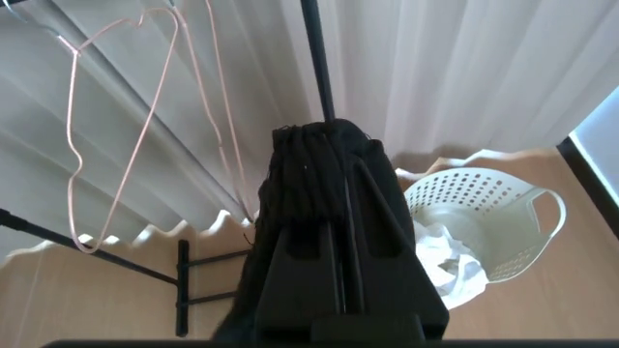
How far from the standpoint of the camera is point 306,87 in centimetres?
85.8

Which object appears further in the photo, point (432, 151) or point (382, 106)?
point (432, 151)

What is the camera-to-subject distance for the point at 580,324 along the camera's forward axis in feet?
3.564

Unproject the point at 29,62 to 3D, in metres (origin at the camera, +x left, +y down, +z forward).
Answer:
(0.583, -0.235, 0.654)

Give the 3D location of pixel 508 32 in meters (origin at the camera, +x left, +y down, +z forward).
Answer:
(-0.510, -0.364, 0.801)

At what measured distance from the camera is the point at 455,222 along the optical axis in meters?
1.291

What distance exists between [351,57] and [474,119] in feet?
1.917

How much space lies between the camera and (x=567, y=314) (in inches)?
43.49

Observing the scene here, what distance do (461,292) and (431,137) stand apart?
568 mm

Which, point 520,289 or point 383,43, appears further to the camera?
point 520,289

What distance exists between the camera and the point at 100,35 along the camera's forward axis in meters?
0.614

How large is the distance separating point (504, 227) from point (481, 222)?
11.9cm

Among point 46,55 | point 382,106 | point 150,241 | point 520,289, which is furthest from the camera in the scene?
point 150,241

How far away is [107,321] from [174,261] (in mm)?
364

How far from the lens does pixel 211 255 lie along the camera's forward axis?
143.7cm

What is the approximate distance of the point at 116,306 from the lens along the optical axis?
1.391 m

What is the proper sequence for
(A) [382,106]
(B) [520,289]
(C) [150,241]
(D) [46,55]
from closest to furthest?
(D) [46,55], (A) [382,106], (B) [520,289], (C) [150,241]

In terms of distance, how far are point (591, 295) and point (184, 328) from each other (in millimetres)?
1543

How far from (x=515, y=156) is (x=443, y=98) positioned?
69.5 cm

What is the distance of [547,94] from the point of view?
3.497 ft

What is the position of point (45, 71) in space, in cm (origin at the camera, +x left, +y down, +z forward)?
(56.8, -22.4, 67.6)

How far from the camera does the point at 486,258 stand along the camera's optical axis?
118.9 centimetres

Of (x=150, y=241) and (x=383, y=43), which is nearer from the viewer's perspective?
(x=383, y=43)
